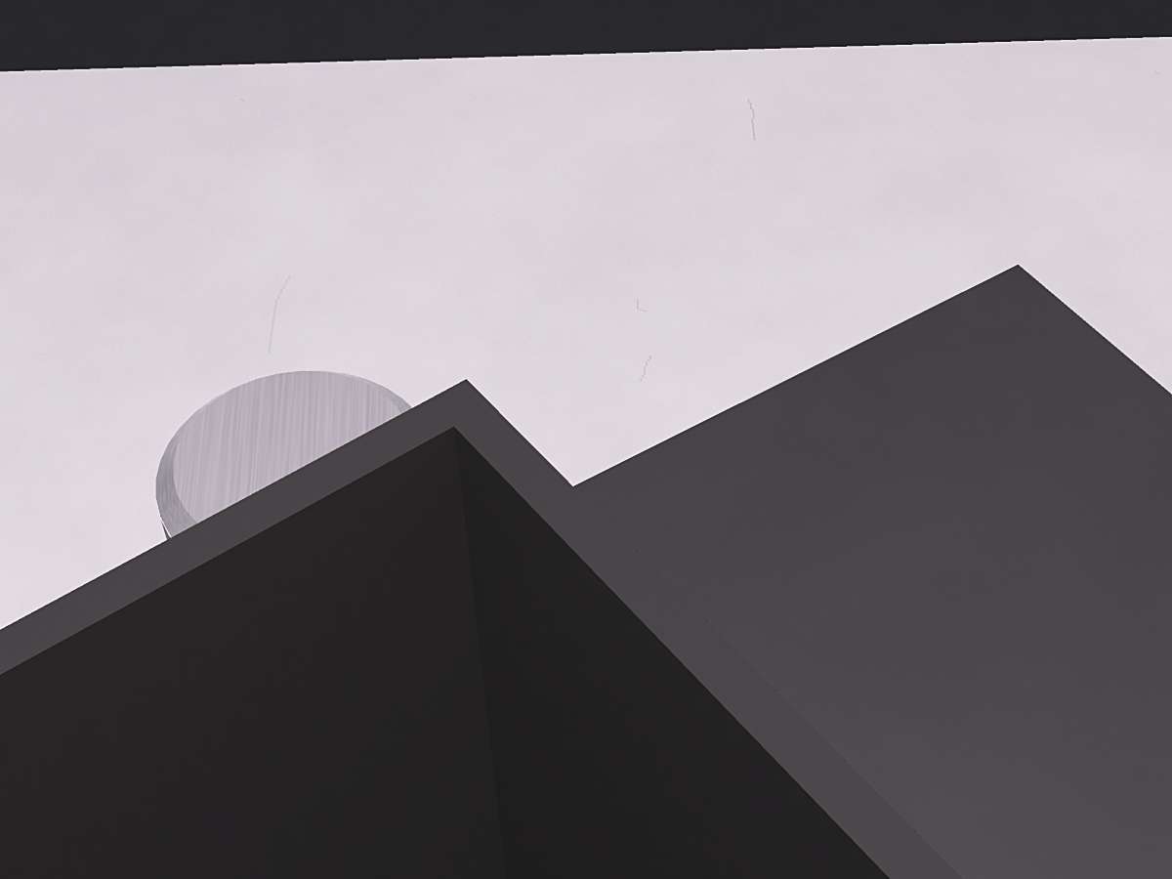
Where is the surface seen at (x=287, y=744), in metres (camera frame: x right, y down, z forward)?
(-0.053, 0.054, 0.348)

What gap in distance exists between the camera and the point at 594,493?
482 mm

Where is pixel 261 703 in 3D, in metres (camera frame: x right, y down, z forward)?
(-0.056, 0.045, 0.336)

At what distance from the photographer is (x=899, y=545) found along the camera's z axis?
1.535 feet

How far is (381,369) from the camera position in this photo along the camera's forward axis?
57.0 centimetres

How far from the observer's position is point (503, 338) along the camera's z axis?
1.894 ft

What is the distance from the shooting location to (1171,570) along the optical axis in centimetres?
46.0

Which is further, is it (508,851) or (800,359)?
(800,359)

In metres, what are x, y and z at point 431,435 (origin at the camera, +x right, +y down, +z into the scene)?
(-0.025, -0.001, 0.321)

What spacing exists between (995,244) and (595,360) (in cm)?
13.2

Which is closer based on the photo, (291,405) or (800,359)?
(291,405)

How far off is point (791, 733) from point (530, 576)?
63mm

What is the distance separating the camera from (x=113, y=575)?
0.994ft

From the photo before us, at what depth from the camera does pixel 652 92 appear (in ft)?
2.146

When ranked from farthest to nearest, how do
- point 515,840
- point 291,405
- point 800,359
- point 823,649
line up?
point 800,359 → point 823,649 → point 515,840 → point 291,405

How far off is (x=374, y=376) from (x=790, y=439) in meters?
0.138

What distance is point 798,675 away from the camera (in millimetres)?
443

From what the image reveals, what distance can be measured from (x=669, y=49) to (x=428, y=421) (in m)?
1.807

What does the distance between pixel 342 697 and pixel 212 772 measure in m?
0.026

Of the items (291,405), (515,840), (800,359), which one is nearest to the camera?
(291,405)

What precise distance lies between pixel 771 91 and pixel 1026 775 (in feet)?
0.981

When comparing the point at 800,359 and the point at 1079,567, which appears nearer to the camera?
the point at 1079,567

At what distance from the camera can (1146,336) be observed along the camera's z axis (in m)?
0.570
